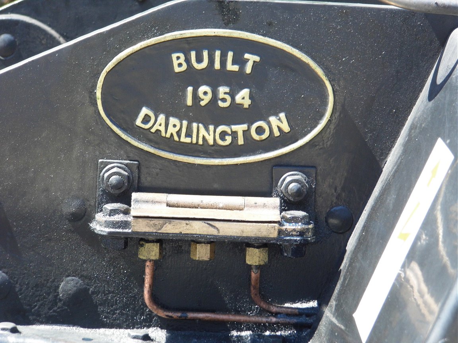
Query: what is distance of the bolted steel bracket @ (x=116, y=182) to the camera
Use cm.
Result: 74.0
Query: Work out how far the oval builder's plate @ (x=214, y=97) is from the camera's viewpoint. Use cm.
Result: 73.6
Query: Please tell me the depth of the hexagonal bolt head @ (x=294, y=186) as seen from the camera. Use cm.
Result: 73.6
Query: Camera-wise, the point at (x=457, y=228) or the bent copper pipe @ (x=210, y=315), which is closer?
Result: point at (x=457, y=228)
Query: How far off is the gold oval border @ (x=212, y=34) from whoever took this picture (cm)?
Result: 72.5
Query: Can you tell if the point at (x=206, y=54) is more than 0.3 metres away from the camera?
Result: Yes
